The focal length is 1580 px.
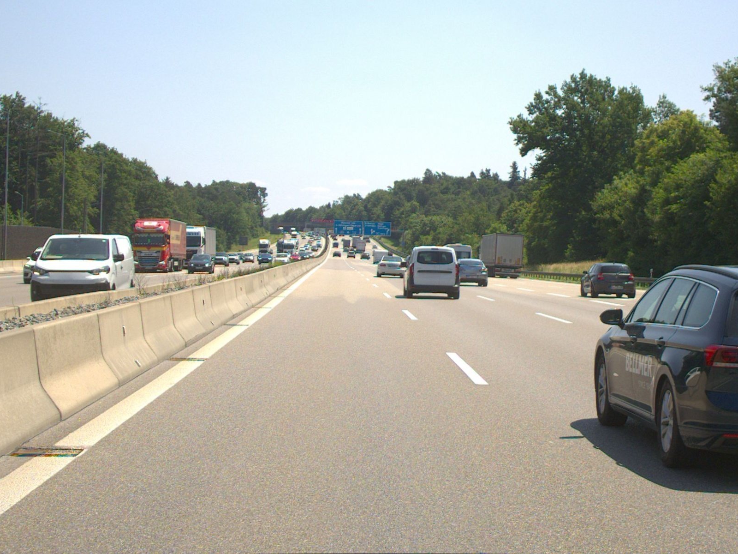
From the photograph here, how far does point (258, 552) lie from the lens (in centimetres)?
816

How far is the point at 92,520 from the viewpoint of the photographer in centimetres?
900

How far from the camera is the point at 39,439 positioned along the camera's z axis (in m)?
12.2

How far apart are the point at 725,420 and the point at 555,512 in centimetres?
126

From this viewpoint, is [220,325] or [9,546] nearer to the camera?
[9,546]

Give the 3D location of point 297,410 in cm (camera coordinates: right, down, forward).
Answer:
(-69, 128, 1526)

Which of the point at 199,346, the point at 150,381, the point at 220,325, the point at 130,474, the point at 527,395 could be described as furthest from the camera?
the point at 220,325

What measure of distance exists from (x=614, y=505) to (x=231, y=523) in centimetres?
241

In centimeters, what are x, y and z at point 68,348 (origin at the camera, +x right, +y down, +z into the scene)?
(-275, 65, 1447)

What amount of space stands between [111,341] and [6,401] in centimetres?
506

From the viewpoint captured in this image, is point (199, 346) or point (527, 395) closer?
point (527, 395)

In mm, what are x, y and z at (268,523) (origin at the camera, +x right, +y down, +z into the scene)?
(-570, 1382, 8938)

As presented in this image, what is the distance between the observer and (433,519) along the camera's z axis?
9.16m

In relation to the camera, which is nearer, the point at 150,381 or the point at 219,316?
the point at 150,381

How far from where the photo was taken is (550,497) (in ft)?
32.8

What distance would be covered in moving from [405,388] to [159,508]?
339 inches

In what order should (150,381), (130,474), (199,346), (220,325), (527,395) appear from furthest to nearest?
1. (220,325)
2. (199,346)
3. (150,381)
4. (527,395)
5. (130,474)

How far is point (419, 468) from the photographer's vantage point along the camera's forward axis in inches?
440

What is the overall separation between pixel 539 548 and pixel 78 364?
759 centimetres

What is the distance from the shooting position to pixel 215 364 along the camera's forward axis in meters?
21.0

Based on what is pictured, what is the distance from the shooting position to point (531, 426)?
14.1 m

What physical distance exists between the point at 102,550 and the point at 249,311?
2754 cm

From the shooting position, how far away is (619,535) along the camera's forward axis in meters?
8.70
